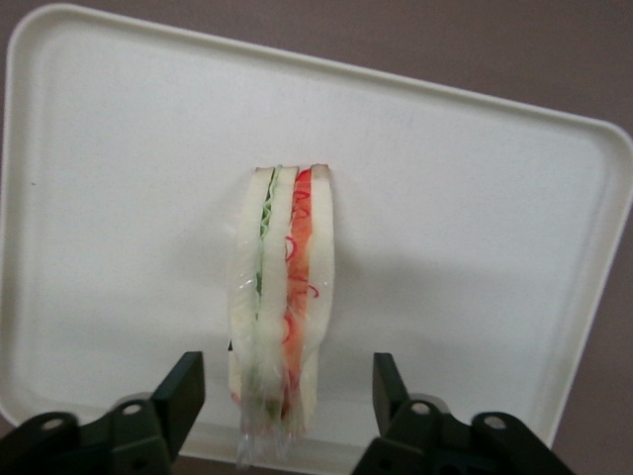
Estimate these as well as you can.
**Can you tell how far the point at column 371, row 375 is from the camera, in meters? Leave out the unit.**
0.264

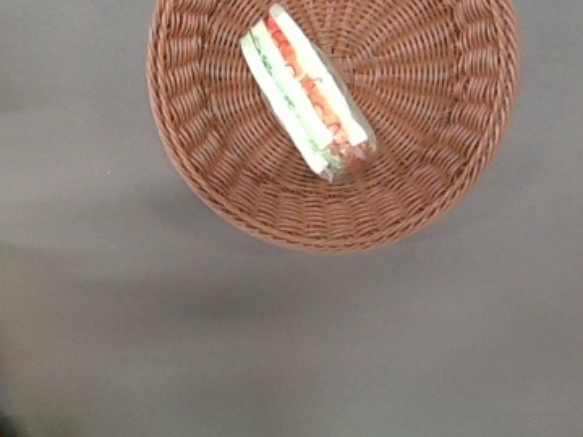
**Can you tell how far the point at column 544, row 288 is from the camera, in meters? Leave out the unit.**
0.603

